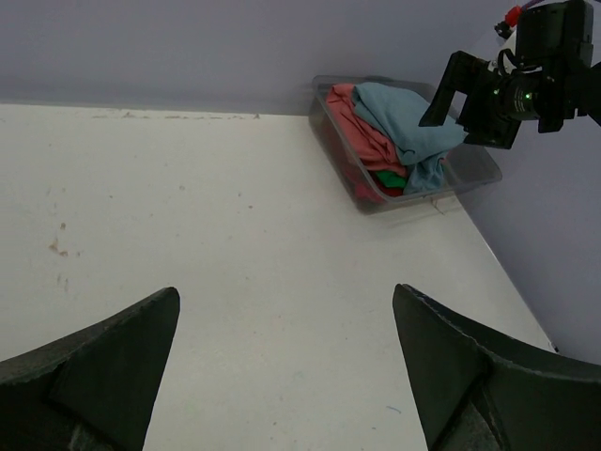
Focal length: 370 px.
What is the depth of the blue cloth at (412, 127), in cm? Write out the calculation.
True span ≈ 20.9 cm
Edge pixels: (386, 85), (442, 175)
Apparent span = sqrt((442 - 386)^2 + (175 - 85)^2) = 106 px
Distance from the camera = focal length * true span / apparent span = 370 * 20.9 / 106 = 73.0 cm
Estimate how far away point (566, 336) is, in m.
0.771
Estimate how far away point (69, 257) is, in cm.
43.2
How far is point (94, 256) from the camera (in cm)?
44.5
